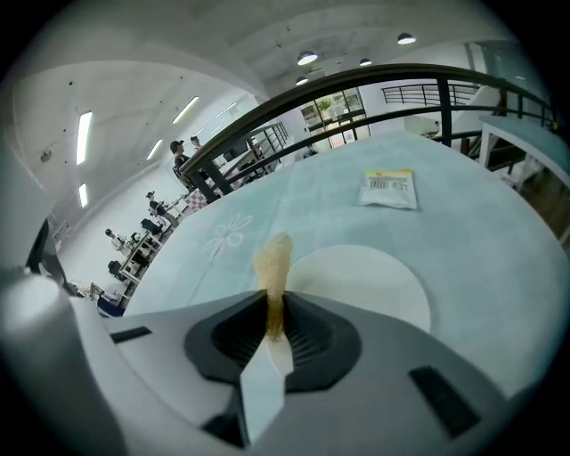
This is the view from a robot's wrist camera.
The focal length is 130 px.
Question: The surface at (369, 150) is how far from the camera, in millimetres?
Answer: ~302 millimetres

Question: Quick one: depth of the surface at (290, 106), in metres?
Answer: ~0.467 metres

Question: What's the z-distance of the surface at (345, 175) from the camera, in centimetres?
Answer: ~26.9 centimetres

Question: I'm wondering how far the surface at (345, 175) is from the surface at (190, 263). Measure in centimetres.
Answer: ~44.5 centimetres

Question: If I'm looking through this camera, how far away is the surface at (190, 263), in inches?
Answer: ~12.5 inches

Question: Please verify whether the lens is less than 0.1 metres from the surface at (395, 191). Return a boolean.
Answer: false

